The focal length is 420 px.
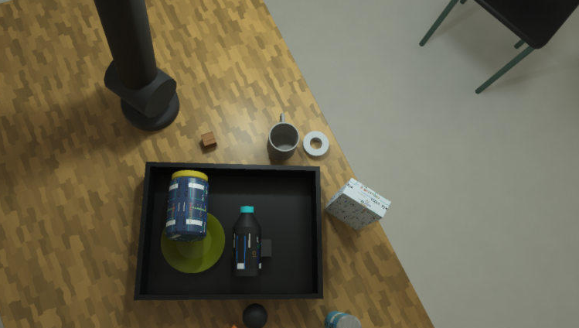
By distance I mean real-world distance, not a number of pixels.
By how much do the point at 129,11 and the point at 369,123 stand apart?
151.3 cm

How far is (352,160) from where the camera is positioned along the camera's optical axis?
1.989 metres

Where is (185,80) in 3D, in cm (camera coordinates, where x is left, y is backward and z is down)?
(26.9, -109.0, -21.6)

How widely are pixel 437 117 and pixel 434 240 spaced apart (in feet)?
2.028

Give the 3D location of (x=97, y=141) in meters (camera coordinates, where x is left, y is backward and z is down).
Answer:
(0.470, -1.019, -0.054)

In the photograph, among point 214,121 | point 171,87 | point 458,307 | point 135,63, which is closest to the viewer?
point 135,63

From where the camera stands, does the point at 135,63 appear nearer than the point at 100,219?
Yes

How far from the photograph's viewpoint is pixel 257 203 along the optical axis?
1019 millimetres

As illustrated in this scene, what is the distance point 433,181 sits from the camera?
6.583ft

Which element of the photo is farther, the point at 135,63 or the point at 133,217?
the point at 133,217

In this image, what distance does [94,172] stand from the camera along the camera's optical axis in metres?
0.997

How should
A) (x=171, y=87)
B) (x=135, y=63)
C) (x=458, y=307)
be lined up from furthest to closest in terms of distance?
1. (x=458, y=307)
2. (x=171, y=87)
3. (x=135, y=63)

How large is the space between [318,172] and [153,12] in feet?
2.058

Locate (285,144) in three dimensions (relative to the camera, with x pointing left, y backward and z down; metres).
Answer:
(0.010, -1.068, -0.050)

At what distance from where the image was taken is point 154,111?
3.129ft

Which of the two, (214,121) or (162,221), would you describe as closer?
(162,221)

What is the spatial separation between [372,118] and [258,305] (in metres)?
1.351

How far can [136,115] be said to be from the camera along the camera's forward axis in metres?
1.012

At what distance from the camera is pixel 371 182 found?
1.968 meters

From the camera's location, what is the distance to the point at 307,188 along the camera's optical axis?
104.4 centimetres

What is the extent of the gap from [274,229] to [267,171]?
143mm

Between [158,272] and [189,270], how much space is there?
0.075 m

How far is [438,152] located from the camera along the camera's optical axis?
2053 mm
